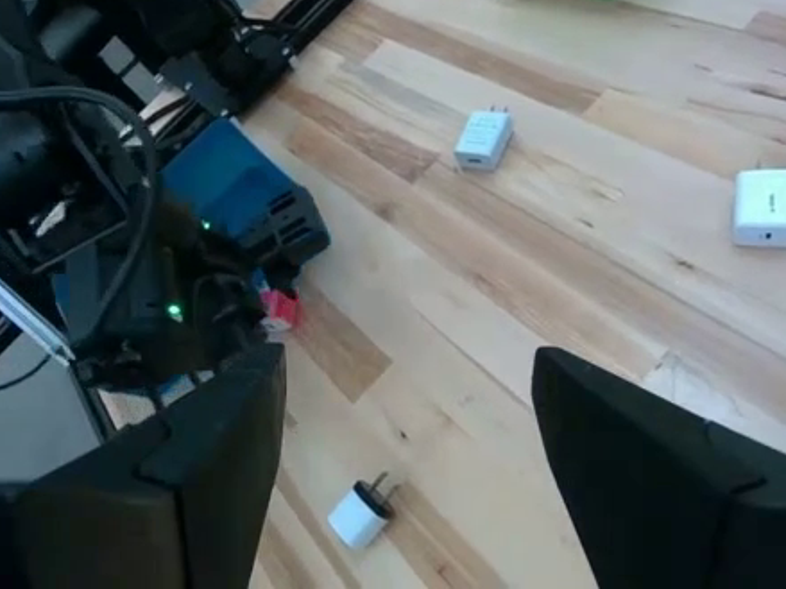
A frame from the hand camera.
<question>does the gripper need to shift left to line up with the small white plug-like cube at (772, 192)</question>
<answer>no</answer>
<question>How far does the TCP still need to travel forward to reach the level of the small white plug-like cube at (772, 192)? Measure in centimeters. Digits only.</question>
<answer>27.4</answer>
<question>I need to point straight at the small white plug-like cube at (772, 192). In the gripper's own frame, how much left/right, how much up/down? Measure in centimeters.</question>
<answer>right 26.0, down 2.9</answer>
